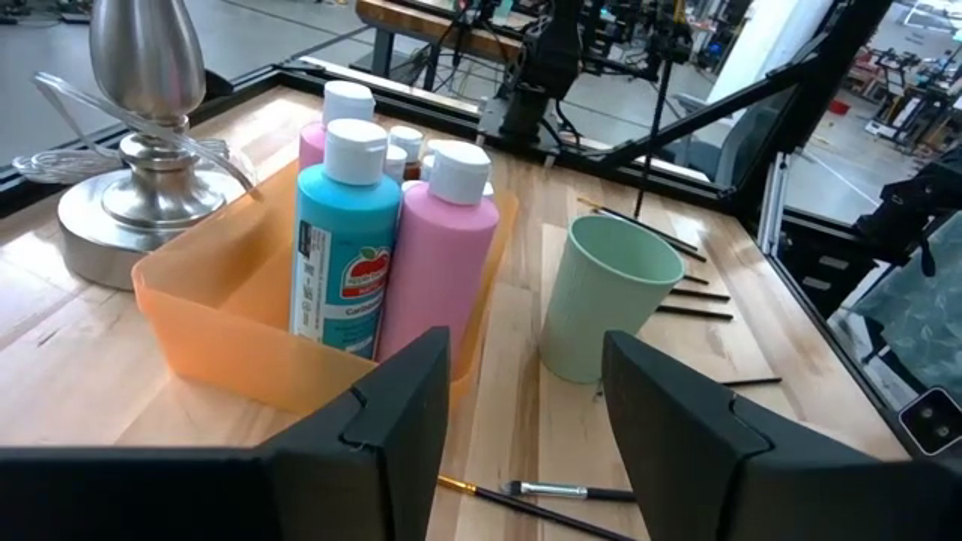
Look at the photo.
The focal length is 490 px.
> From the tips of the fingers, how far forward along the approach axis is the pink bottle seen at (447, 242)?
It's 13 cm.
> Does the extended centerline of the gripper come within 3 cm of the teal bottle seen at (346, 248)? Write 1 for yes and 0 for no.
0
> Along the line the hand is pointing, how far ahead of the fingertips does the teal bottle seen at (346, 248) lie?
12 cm ahead.
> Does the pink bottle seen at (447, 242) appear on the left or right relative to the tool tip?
Left.
